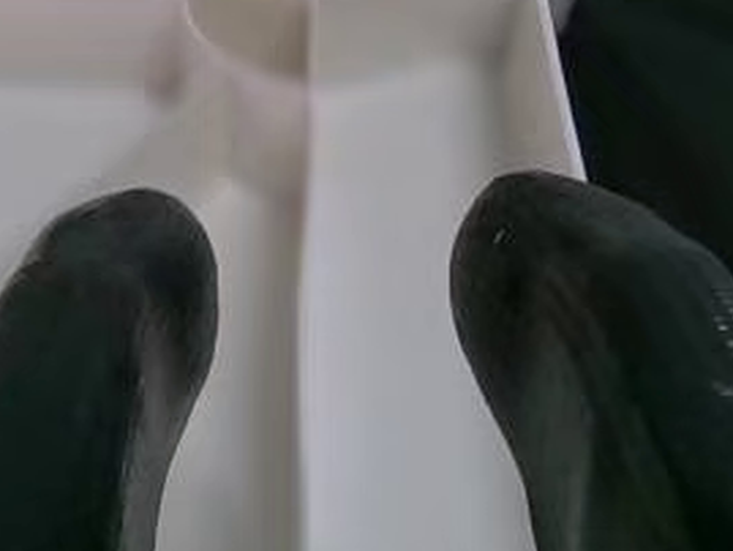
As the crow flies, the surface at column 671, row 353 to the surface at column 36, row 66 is 6.9 inches.
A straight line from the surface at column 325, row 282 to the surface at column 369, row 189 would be 1.0 inches long.
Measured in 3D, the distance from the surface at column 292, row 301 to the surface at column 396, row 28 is 2.5 inches.
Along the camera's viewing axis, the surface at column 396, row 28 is 8.8 inches out.
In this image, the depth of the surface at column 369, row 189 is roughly 8.2 inches.
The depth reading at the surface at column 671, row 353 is 2.7 inches.
